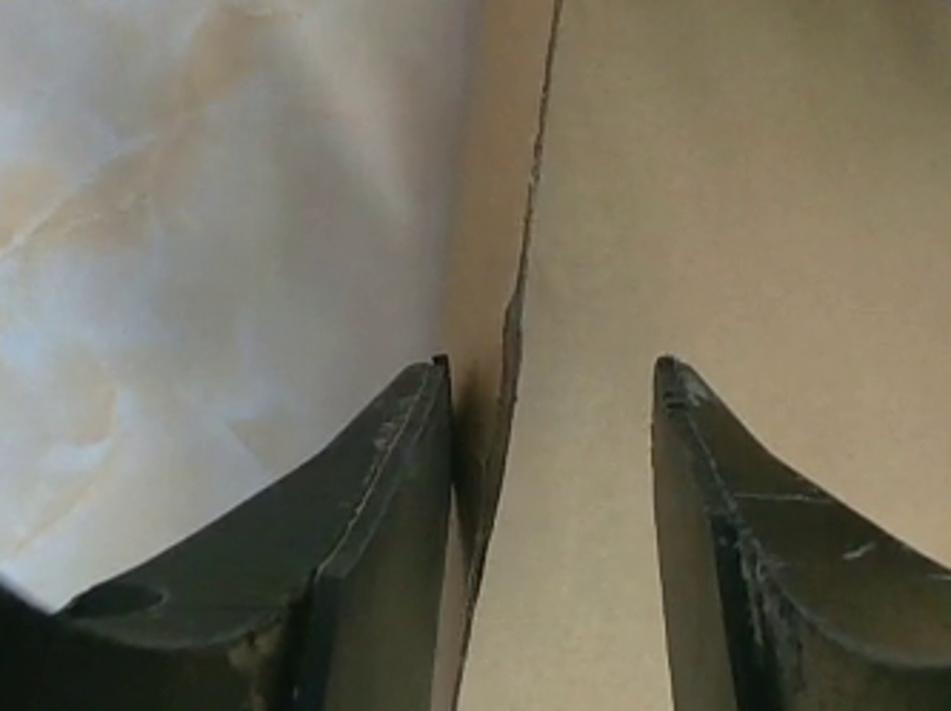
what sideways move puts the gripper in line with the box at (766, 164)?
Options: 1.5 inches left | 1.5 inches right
1.5 inches right
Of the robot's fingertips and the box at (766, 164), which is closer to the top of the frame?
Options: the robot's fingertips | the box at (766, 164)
the box at (766, 164)
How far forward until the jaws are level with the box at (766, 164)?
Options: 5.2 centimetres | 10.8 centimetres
5.2 centimetres
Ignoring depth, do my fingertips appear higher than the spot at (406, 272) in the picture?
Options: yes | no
no
